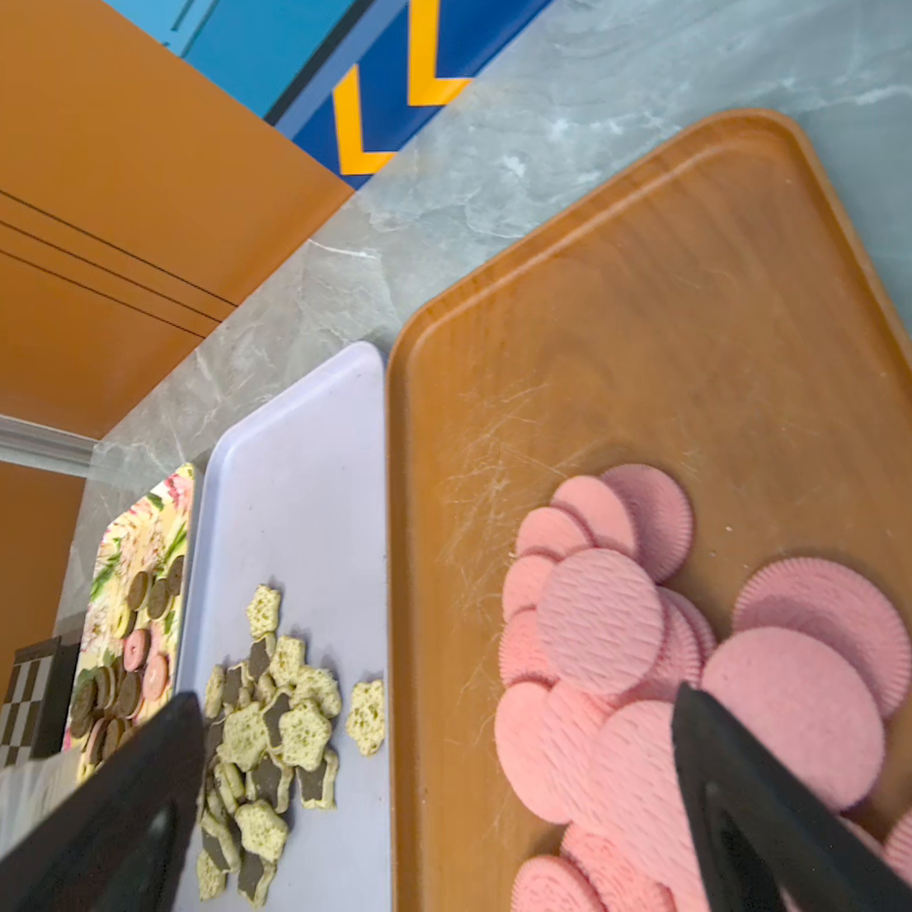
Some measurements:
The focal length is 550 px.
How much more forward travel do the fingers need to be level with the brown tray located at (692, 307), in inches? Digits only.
5.9

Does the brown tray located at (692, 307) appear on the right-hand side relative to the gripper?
yes

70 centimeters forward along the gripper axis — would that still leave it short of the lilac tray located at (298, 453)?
no

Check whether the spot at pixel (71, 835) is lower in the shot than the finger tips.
yes

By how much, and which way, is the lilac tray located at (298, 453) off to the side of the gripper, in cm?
left: 10.4

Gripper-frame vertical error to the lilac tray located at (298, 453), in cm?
down: 11.7

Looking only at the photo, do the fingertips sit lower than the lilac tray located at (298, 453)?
yes

